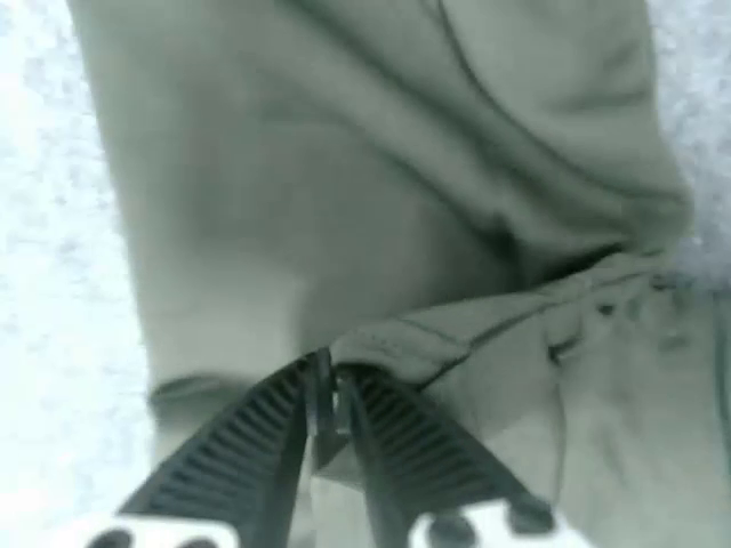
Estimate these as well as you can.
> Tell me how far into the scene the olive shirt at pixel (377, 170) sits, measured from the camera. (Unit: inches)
5.3in
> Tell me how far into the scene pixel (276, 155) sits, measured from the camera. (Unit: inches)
5.5in
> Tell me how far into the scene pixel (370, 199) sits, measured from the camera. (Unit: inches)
5.3in
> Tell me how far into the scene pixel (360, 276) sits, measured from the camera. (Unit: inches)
5.6in
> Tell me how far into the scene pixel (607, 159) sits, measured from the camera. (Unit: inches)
4.5in
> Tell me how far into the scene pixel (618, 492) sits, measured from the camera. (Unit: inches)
5.2in
